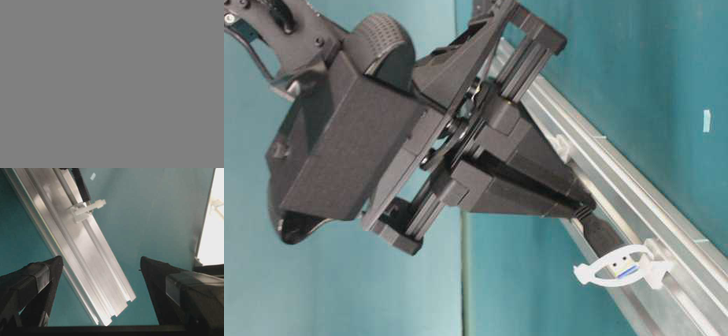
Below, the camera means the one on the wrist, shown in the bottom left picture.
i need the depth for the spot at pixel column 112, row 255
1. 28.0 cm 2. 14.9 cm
1. 28.0 cm
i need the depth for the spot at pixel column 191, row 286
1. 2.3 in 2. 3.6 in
2. 3.6 in
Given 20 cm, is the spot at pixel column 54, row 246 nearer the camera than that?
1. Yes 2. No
2. No
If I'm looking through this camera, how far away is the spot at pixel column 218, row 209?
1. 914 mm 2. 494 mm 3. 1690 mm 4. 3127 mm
2. 494 mm
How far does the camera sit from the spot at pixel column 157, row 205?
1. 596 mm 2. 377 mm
2. 377 mm
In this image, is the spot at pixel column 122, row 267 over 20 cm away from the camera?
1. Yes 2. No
1. Yes
